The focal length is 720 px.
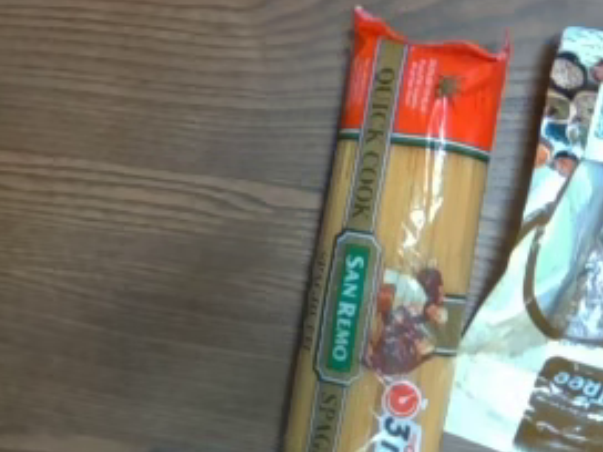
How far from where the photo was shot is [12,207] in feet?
1.385

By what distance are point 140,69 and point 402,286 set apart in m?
0.196

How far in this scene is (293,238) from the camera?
0.412 m

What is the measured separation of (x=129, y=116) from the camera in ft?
1.378

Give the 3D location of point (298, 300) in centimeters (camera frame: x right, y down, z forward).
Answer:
(-0.2, 4.3, 41.0)

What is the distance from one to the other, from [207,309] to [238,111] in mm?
115

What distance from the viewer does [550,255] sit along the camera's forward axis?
0.376 metres

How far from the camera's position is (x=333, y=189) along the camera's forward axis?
394 mm

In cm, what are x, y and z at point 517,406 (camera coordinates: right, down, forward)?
(11.5, 9.7, 38.5)

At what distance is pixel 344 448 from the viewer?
0.368 m

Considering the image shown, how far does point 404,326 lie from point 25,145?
9.61 inches

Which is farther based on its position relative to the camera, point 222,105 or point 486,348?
point 222,105

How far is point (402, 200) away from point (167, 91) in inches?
5.98

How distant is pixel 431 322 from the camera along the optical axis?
37.2 centimetres

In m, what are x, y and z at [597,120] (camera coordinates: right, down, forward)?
(0.150, -0.053, 0.375)

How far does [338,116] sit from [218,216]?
88 millimetres

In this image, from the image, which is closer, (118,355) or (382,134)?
(382,134)

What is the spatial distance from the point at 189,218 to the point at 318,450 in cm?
14.9

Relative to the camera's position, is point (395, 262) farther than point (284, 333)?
No

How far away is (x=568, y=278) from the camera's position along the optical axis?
1.229ft

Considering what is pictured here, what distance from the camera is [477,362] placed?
0.391 m
